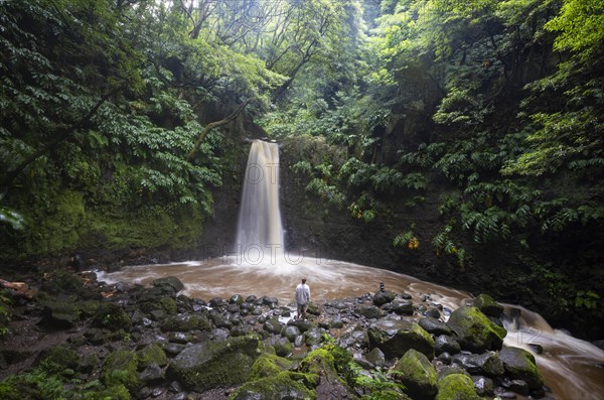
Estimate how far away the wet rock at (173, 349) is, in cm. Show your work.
Opposite edges: (162, 344), (184, 347)
True size: about 37.2 cm
Size in pixels = sqrt((184 - 162)^2 + (347 - 344)^2) = 22 px
Focal length: about 270 px
Depth = focal length * true size / size in pixels = 270 * 37.2 / 22 = 456.5 cm
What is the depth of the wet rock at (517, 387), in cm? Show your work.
Opposite edges: (508, 388), (529, 388)
True size: about 33.5 cm
Size in pixels = 529 - 508 = 21 px
Depth = focal length * true size / size in pixels = 270 * 33.5 / 21 = 430.7 cm
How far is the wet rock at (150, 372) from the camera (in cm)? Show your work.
Opposite edges: (139, 378), (163, 370)
True size: about 35.3 cm
Size in pixels = sqrt((163 - 139)^2 + (378 - 370)^2) = 25 px
Depth = focal length * true size / size in pixels = 270 * 35.3 / 25 = 381.2 cm
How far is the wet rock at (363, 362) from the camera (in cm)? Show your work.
Opposite edges: (353, 354), (372, 369)
True size: about 41.1 cm
Size in pixels = sqrt((372 - 353)^2 + (369 - 354)^2) = 24 px
Depth = focal length * true size / size in pixels = 270 * 41.1 / 24 = 462.4 cm
